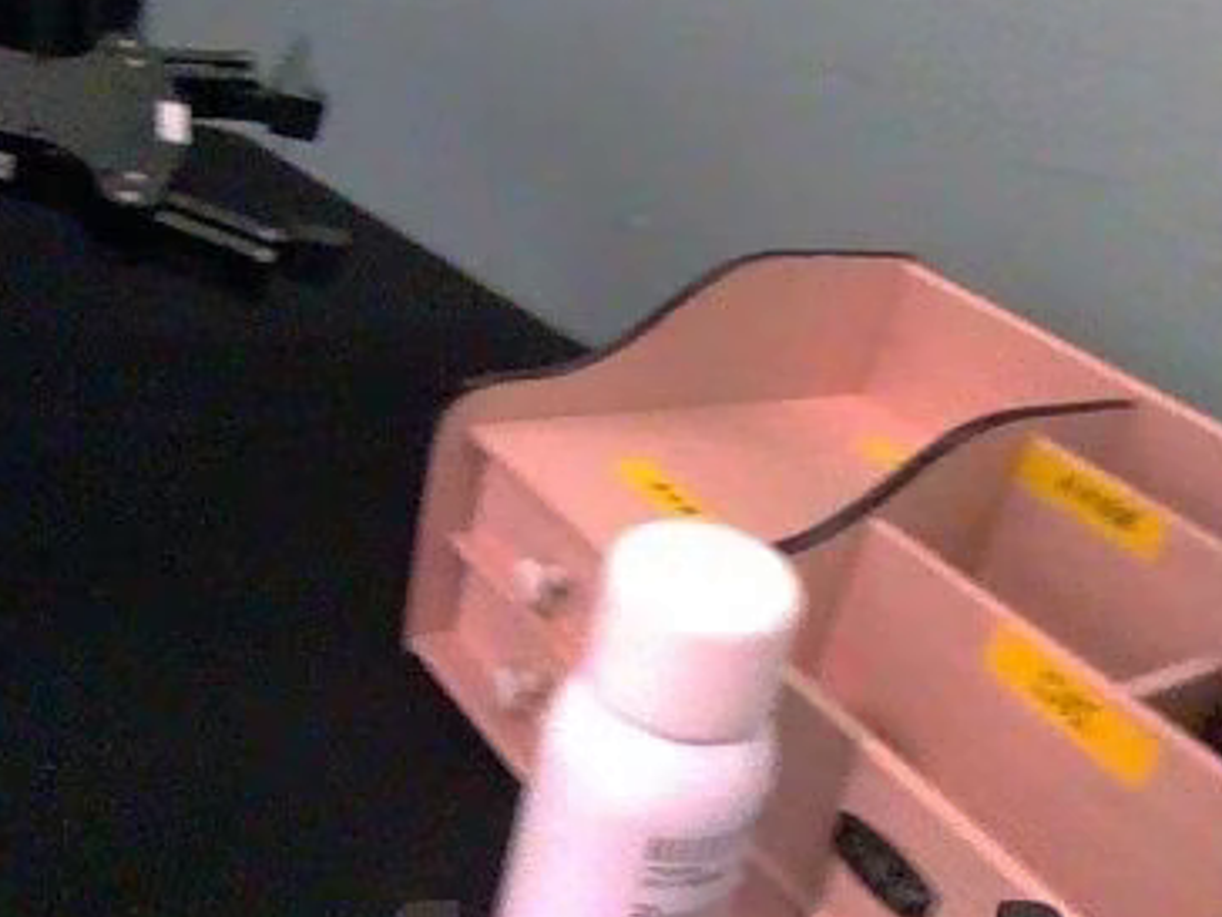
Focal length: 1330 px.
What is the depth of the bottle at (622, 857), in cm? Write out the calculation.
Real size ≈ 4.1 cm
Opposite edges: (515, 823), (729, 892)
Size in pixels = √((729 − 515)² + (892 − 823)²) = 225 px
Depth = focal length × real size / size in pixels = 1330 × 4.1 / 225 = 24.2 cm
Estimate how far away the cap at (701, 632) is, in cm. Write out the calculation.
Real size ≈ 3.2 cm
Opposite edges: (600, 604), (784, 656)
Size in pixels = √((784 − 600)² + (656 − 604)²) = 191 px
Depth = focal length × real size / size in pixels = 1330 × 3.2 / 191 = 22.3 cm
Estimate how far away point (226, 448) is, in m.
0.53
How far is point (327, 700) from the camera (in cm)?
40.6
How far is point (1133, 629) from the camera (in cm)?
36.5
